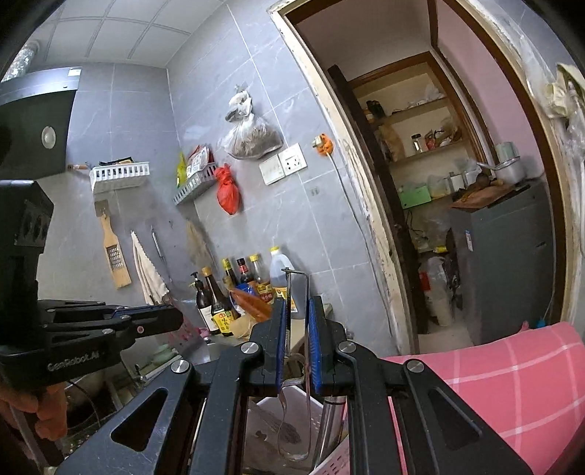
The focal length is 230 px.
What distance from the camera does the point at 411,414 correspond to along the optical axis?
0.045 meters

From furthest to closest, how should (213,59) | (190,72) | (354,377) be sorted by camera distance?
(190,72) → (213,59) → (354,377)

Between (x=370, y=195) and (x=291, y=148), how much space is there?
294 mm

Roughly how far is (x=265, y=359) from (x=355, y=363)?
3.3 cm

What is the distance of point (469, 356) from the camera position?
245mm

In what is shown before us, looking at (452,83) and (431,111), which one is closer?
(452,83)

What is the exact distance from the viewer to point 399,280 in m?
0.646

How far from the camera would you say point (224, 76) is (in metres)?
0.774

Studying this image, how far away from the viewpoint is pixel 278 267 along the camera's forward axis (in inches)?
29.28

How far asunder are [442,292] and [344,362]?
1611 mm

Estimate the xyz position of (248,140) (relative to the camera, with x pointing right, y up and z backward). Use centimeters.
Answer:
(-13.9, 31.4, -67.3)

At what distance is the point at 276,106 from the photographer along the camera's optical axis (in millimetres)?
693

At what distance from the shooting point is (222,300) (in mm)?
767

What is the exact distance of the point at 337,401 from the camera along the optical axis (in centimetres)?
14.4

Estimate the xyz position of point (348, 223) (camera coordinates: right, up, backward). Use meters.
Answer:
(0.169, 0.044, -0.666)

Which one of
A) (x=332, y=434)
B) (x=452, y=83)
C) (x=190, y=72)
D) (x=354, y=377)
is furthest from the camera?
(x=452, y=83)

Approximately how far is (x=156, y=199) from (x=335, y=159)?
76.5cm

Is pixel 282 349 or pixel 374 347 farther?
pixel 374 347

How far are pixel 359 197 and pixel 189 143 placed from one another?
0.850 meters

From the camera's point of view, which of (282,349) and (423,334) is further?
(423,334)

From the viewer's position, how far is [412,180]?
66.24 inches

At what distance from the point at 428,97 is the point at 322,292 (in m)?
1.756

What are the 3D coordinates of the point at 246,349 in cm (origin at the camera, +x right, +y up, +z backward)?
(-1.7, -4.2, -7.6)
